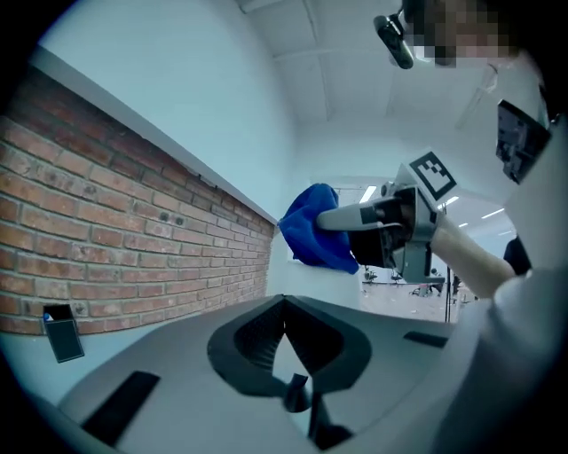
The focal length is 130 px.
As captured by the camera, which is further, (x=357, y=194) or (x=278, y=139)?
(x=357, y=194)

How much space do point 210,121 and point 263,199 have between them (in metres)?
0.606

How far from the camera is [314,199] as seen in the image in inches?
7.22

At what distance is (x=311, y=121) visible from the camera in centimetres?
184.3

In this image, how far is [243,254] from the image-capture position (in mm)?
1003

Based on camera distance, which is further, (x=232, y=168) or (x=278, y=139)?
(x=278, y=139)

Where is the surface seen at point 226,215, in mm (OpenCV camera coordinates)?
(-356, -84, 806)

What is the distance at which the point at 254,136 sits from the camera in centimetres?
78.3

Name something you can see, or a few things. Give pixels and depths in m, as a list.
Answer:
- cloth (311, 230): 0.174 m

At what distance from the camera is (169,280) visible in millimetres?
451

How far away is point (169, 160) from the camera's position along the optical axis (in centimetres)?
42.2

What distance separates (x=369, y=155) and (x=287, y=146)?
3.672 feet

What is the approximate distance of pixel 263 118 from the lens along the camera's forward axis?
856mm

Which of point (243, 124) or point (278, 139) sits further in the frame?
point (278, 139)

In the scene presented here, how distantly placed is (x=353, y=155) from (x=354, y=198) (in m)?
2.999

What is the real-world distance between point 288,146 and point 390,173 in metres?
1.360

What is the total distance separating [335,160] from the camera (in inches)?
64.11

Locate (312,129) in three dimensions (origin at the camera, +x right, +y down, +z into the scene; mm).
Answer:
(472, -1586, 1824)
